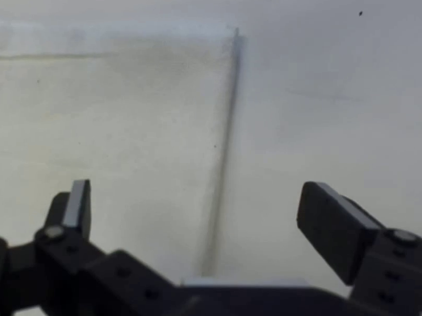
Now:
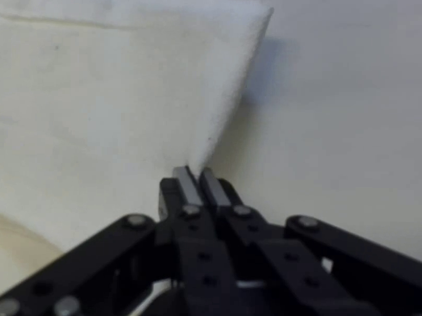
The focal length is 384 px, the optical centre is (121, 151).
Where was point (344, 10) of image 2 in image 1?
out of view
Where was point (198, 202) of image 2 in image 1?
on the gripper
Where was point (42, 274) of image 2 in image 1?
on the gripper
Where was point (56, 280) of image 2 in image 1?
on the gripper
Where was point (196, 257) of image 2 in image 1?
on the gripper
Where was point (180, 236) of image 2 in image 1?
on the gripper
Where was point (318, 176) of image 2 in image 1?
out of view
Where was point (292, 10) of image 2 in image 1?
out of view
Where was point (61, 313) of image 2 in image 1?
on the gripper
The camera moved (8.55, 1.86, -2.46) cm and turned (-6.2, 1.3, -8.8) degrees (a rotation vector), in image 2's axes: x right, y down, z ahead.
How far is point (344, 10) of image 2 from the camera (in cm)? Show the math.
Same point in image 1: out of view, so can't triangulate
Depth ≈ 16.5 cm
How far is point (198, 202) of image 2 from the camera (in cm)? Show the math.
Same point in image 1: it moves with the camera, so can't triangulate
Depth ≈ 13.6 cm
